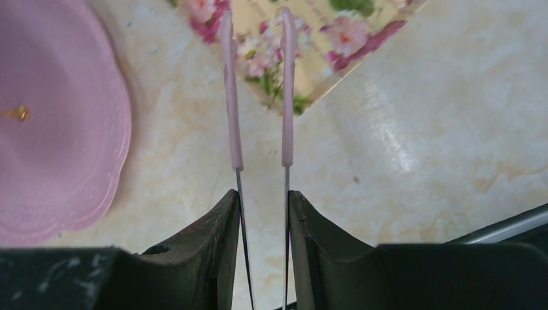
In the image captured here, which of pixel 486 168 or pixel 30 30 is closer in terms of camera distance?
pixel 486 168

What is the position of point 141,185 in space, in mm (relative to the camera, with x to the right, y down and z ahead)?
(-132, 29, 275)

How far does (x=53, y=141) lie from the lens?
0.278 m

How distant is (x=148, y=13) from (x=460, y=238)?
34.1 centimetres

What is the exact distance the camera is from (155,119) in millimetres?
264

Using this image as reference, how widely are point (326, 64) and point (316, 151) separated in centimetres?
7.4

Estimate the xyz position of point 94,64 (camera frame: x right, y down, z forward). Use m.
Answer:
(-0.165, -0.084, 0.253)

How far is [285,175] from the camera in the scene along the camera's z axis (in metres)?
0.253

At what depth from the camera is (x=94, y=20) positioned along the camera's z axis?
0.241 m

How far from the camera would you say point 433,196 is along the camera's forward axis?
23.9cm

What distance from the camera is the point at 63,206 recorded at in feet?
0.927

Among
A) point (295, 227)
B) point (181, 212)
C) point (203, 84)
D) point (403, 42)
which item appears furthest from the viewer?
point (181, 212)

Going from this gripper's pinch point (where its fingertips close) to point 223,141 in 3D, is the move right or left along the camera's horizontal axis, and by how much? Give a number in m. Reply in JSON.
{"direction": "left", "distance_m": 0.043}

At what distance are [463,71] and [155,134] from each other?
10.75 inches

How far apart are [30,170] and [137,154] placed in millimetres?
122

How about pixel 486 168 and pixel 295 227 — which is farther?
pixel 486 168

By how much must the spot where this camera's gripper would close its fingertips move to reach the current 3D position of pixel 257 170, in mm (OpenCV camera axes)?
(-11, -8, 108)

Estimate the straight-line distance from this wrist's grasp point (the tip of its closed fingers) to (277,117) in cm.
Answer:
11.3

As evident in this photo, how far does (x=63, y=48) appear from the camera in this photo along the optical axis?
0.849 ft

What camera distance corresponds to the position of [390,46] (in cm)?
22.7

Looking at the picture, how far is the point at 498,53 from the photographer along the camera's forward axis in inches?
8.55

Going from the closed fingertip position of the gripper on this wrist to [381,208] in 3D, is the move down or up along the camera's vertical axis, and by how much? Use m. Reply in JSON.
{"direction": "down", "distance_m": 0.025}

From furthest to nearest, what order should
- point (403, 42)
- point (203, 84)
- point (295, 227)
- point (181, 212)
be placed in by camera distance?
point (181, 212) → point (203, 84) → point (403, 42) → point (295, 227)

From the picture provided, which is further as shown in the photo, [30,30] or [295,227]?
[30,30]

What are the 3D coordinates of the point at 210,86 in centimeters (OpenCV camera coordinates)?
(-5.7, -6.3, 25.2)

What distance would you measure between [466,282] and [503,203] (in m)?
0.265

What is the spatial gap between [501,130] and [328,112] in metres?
0.140
